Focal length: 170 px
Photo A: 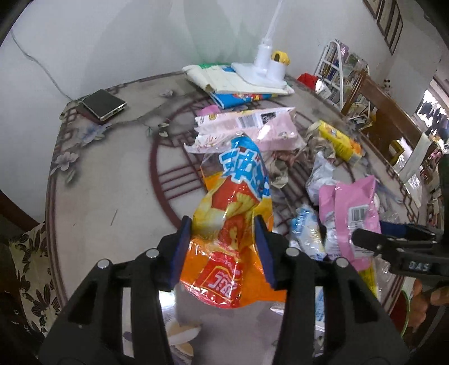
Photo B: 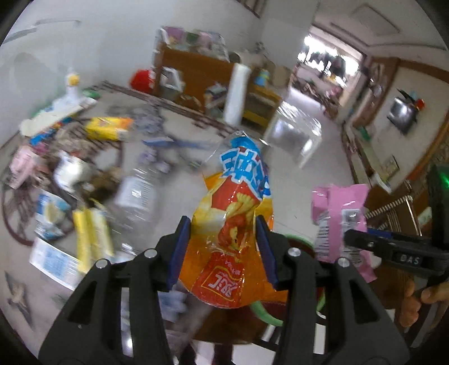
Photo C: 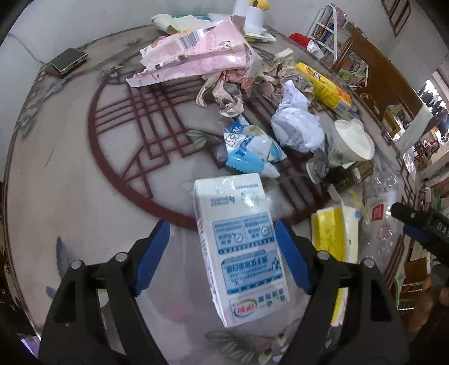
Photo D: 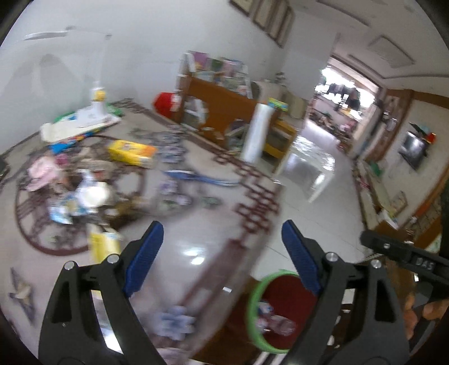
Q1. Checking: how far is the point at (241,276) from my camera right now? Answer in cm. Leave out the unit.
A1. 29.8

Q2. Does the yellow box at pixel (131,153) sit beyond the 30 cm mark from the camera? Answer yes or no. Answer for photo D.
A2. Yes

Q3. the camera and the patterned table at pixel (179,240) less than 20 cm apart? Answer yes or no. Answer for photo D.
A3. No

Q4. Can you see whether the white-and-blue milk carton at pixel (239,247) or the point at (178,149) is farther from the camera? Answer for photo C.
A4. point at (178,149)

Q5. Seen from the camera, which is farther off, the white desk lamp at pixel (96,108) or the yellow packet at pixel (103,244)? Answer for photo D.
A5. white desk lamp

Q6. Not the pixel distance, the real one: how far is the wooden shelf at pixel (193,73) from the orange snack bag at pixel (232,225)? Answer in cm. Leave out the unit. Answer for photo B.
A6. 59.9

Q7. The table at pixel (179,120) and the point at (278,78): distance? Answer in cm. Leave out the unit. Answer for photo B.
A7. 284.6

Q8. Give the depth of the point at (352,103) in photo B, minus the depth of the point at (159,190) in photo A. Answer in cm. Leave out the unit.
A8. 298.5

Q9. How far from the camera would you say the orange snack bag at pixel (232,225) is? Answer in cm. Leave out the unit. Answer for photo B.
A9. 10.8

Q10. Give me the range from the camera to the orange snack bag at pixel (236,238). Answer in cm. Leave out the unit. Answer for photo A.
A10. 11.1

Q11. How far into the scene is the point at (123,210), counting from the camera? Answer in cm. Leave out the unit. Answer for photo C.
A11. 13.8

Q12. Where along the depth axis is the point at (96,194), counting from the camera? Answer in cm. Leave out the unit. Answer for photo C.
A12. 13.8

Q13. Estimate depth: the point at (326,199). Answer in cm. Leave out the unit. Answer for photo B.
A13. 19.2

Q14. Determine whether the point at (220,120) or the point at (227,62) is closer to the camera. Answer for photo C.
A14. point at (227,62)

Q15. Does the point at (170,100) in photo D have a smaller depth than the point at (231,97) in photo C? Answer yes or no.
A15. No

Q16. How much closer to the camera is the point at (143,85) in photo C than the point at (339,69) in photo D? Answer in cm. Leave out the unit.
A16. 345.7

